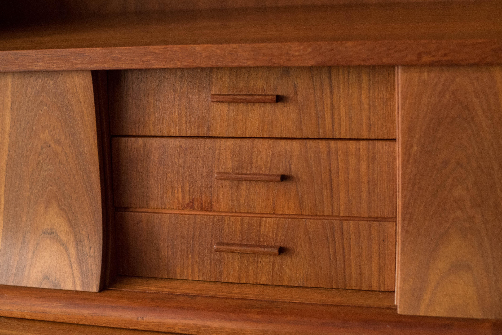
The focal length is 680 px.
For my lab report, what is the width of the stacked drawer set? 35.1cm
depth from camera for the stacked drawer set 83.0cm
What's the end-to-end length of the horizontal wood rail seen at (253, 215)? 34.9cm
